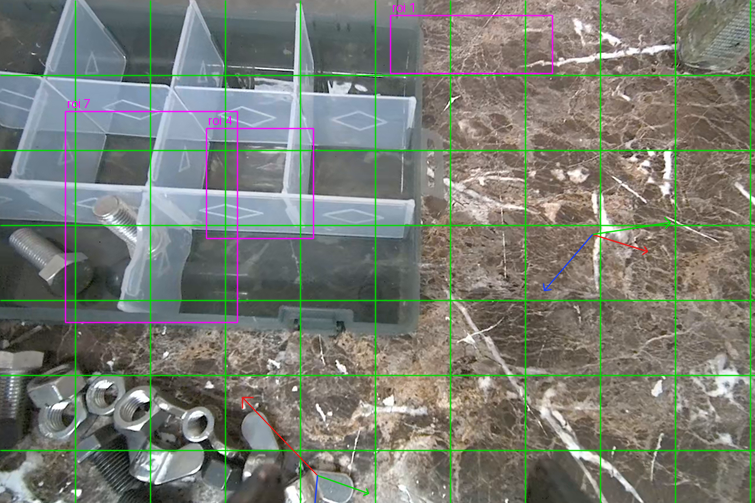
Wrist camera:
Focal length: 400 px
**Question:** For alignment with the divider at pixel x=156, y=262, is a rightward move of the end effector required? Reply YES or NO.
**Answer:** NO

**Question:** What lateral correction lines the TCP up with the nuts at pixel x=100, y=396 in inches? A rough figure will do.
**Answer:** 7 in to the left.

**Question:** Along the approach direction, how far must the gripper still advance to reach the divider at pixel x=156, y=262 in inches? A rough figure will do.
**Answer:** Around 5 in forward.

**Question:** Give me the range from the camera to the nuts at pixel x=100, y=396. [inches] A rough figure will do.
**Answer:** Maybe 9 in.

